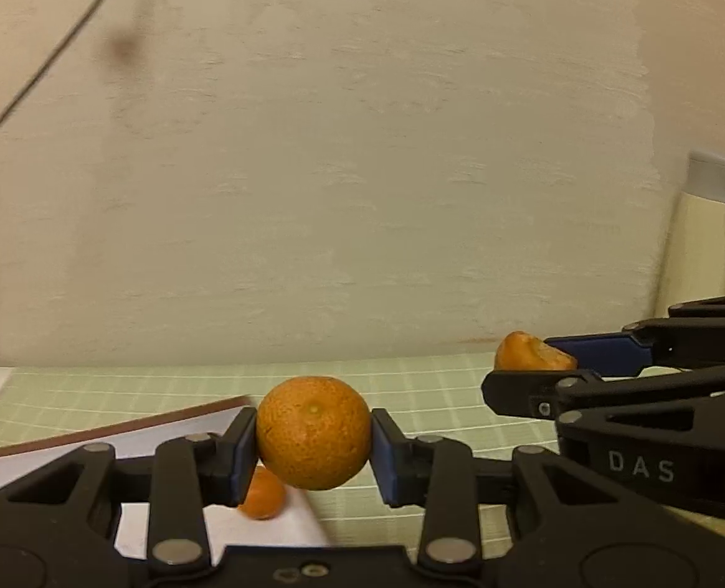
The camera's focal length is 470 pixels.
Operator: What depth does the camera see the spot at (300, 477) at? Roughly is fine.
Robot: Roughly 128 millimetres
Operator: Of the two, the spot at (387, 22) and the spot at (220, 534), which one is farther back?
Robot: The spot at (387, 22)
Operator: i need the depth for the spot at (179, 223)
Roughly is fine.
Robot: Roughly 506 millimetres
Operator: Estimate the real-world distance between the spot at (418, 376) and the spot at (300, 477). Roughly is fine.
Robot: Roughly 394 millimetres
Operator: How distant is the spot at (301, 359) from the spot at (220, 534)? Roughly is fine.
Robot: Roughly 292 millimetres
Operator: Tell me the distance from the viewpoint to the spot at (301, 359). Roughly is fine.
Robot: Roughly 575 millimetres
